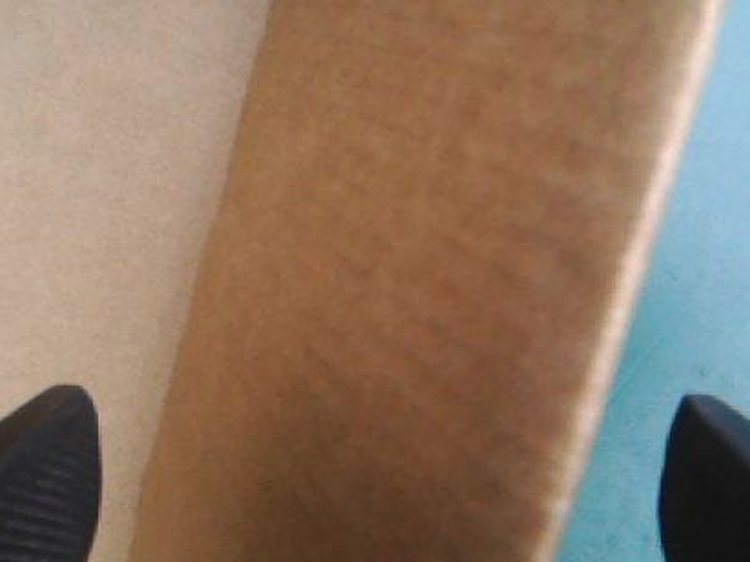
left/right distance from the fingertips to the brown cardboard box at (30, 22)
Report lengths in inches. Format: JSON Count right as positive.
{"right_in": -2.9}

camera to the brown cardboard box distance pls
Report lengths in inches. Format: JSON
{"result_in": 7.5}

